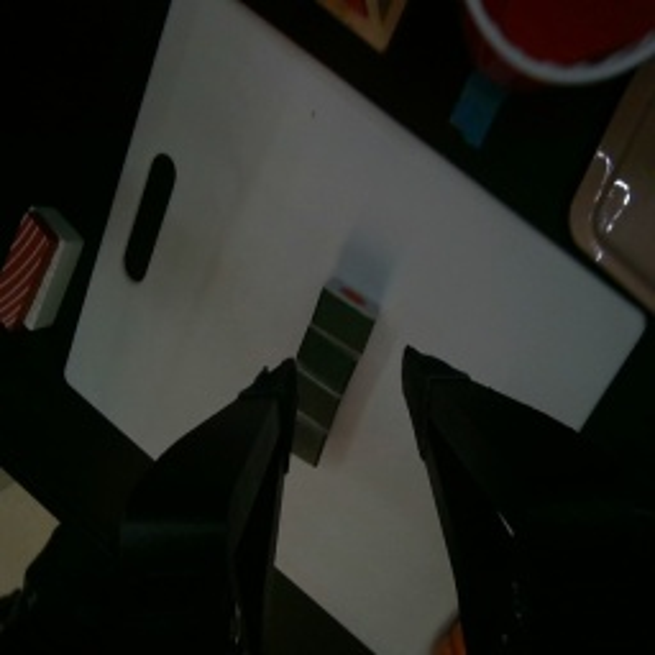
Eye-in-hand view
### From this vantage point, how far off is the white board at (231, 285)? (Unit: cm)
29.0 centimeters

### In terms of distance to the camera, which is greater: point (157, 400) or point (387, 142)?
point (157, 400)

### Work out how far point (157, 400) is from the white board at (231, 285). (Unit: cm)
9.7 centimeters

### How far off is point (364, 310) from whoever took this picture? (Unit: cm)
24.1 centimeters

### Determine whether point (566, 333) is located at a distance greater than 10 centimeters from the camera. Yes or no?
yes

### Which one is more distant from the lens: point (31, 405) or point (484, 126)?
point (31, 405)

